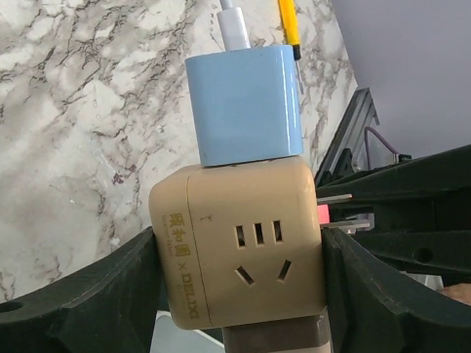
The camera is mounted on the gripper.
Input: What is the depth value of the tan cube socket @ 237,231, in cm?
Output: 13.0 centimeters
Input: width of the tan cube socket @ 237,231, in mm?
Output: 55 millimeters
